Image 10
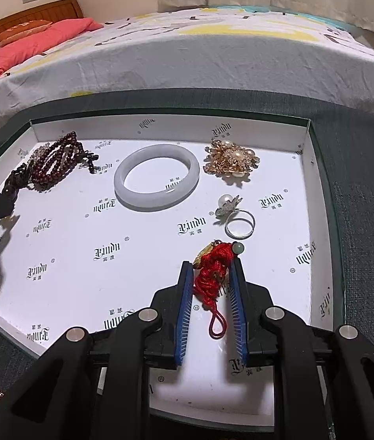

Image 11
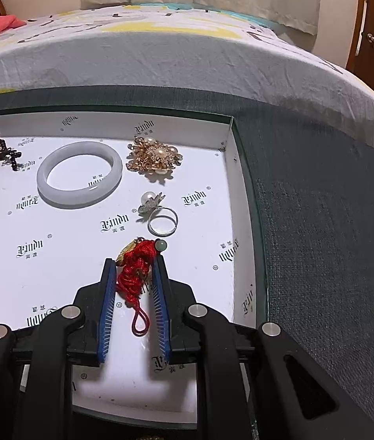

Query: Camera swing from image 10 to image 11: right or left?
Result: Right
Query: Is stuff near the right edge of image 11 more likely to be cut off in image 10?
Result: Yes
